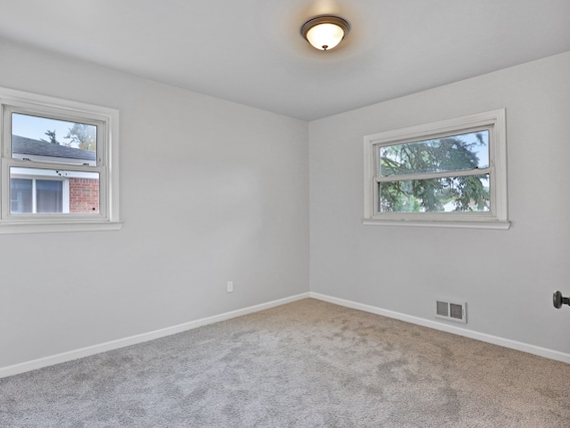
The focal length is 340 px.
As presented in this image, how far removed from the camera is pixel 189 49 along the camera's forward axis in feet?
8.52

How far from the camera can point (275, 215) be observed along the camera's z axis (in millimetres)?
4296

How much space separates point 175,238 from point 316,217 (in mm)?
1929

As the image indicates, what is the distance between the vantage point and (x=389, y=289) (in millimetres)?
3836

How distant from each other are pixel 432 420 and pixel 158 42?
303cm

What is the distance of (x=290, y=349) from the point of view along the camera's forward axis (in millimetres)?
2958

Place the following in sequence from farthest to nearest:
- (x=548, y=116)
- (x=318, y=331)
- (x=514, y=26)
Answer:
(x=318, y=331)
(x=548, y=116)
(x=514, y=26)

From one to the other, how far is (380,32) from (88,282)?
2.94m

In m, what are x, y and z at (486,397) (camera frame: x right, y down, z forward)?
(1.28, 1.17, 2.22)

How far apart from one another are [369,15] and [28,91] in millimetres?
2491

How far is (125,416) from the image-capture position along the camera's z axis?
2001mm

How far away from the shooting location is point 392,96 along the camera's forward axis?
368cm

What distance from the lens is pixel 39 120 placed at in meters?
2.66

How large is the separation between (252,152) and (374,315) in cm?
232

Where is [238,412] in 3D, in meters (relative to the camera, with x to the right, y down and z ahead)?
(-0.28, 1.18, 2.05)

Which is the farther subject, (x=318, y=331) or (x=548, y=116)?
(x=318, y=331)

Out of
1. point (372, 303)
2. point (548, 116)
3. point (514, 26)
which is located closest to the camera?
point (514, 26)

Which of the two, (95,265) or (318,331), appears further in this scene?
(318,331)

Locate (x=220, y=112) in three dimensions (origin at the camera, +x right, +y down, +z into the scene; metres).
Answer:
(-0.70, -1.10, 3.72)

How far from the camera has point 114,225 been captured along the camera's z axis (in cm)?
296

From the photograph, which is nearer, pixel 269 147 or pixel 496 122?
pixel 496 122

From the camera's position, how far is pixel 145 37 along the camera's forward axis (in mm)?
2414

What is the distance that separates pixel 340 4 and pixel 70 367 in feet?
10.4
